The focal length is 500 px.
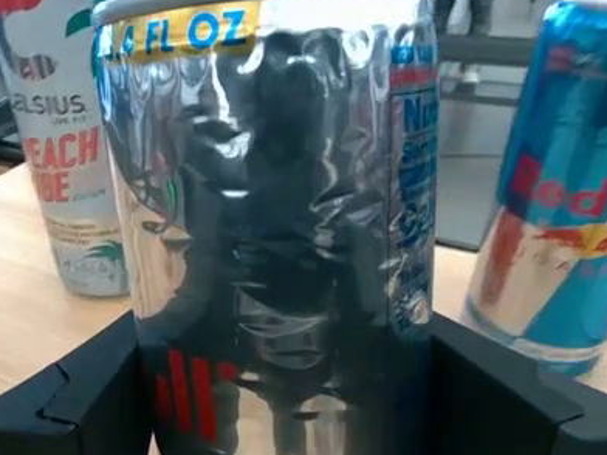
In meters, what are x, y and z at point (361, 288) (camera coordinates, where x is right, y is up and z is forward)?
(0.008, -0.008, 0.071)

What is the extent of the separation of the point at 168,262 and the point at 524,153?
0.15m

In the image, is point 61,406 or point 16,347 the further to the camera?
point 16,347

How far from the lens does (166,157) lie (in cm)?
6.6

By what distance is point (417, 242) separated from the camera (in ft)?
0.25

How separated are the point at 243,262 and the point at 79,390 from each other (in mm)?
28

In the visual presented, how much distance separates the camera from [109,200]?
0.697ft

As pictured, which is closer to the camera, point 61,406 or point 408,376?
point 61,406

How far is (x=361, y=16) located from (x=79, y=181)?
0.570 feet

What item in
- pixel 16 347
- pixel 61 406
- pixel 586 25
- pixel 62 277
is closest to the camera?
pixel 61 406

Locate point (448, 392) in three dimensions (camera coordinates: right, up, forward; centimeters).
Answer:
(2.4, -2.7, 8.6)

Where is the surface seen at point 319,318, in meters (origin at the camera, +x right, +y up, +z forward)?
(0.002, -0.012, 0.070)

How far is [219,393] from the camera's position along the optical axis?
7.2 centimetres

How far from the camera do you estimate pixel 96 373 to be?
2.67 inches

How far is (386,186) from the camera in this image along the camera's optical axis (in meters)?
0.07

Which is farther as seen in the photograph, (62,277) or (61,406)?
(62,277)

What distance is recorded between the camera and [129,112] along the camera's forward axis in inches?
2.64

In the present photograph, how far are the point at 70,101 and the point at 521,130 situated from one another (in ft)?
0.54

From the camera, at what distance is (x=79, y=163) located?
0.653ft

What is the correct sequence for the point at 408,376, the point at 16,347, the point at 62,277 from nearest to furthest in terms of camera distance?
the point at 408,376 → the point at 16,347 → the point at 62,277

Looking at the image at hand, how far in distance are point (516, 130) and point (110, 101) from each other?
153mm

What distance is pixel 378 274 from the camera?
7.1 cm
